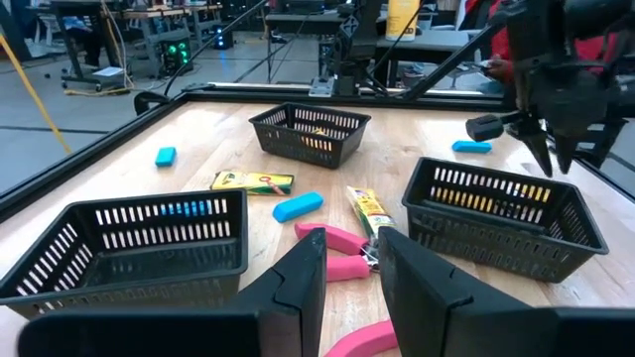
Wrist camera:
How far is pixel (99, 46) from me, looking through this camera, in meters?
4.243

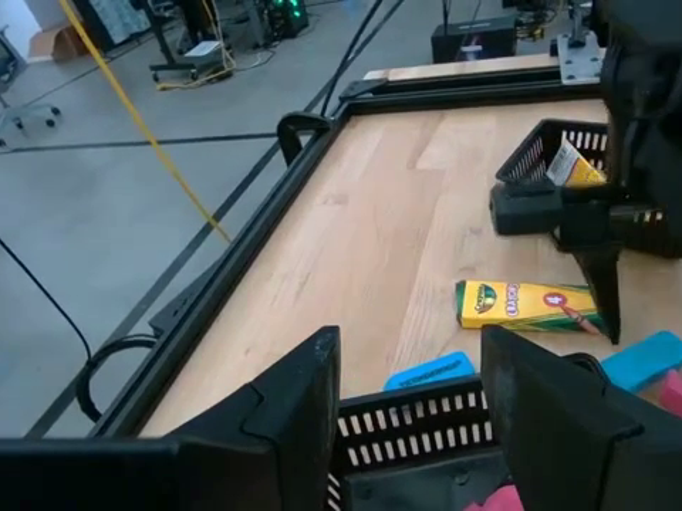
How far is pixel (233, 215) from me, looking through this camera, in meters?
2.437

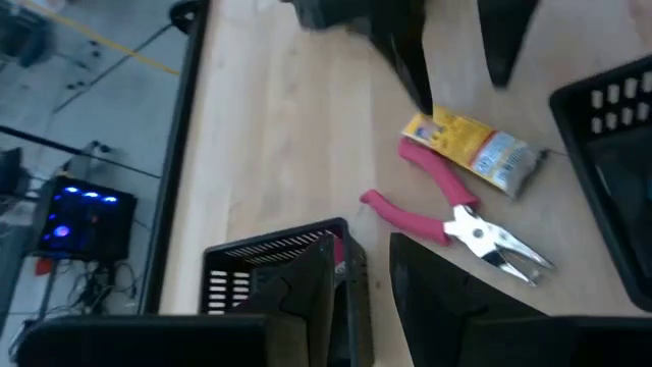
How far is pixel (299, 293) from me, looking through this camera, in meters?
0.066

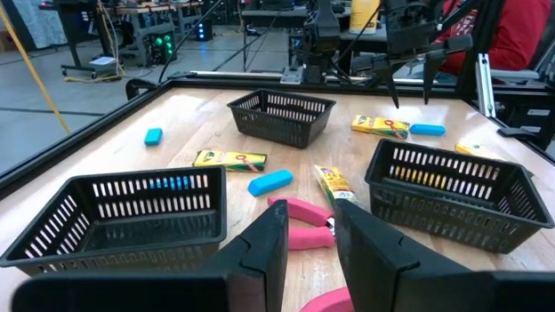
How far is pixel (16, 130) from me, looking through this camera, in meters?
2.714

